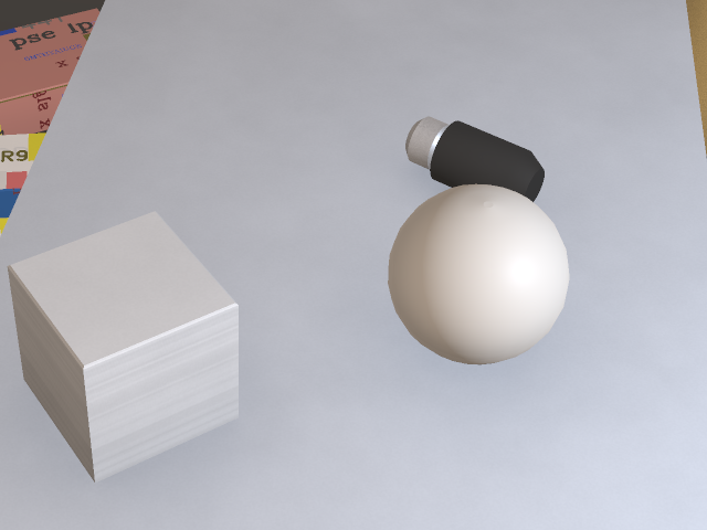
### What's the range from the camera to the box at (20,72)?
about 813 millimetres

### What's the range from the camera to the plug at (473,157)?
about 511 millimetres

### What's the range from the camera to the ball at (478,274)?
about 424 millimetres

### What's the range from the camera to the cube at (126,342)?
about 393 millimetres

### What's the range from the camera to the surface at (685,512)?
about 422 millimetres

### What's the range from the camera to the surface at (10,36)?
about 839 millimetres

